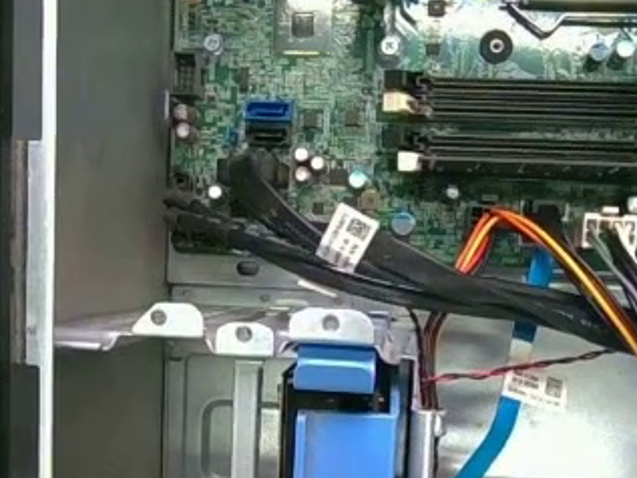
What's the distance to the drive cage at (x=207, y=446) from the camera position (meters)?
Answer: Somewhere near 0.324 m.
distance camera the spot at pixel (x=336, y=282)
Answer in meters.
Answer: Somewhere near 0.249 m.
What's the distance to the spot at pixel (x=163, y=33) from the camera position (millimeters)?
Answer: I'd estimate 307 mm.
